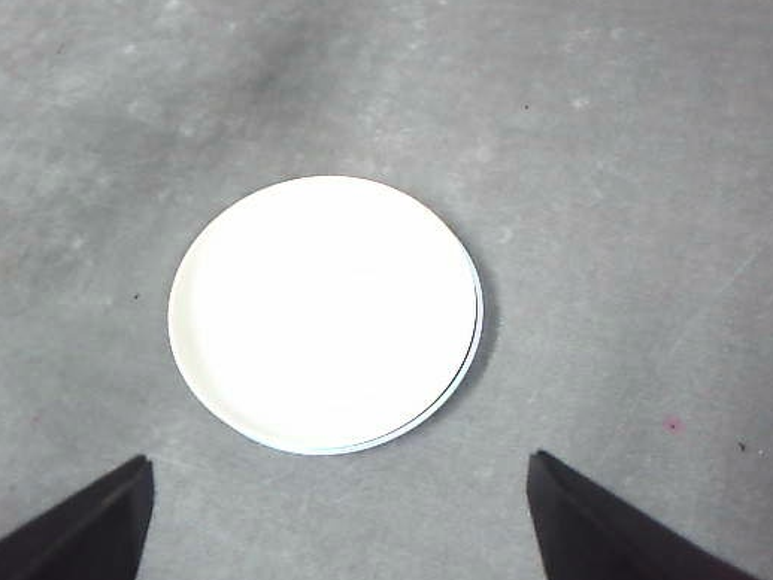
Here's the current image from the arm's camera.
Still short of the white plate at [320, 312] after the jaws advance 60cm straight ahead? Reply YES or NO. NO.
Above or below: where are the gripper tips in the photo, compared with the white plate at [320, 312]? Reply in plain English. The gripper tips appear below the white plate at [320, 312] in the photo.
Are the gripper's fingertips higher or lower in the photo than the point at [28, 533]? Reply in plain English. In the photo, the gripper's fingertips appear higher than the point at [28, 533].
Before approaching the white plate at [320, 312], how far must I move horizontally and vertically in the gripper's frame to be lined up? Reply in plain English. The sideways and vertical offset from the gripper's axis to the white plate at [320, 312] is 1.4cm left and 9.6cm down.
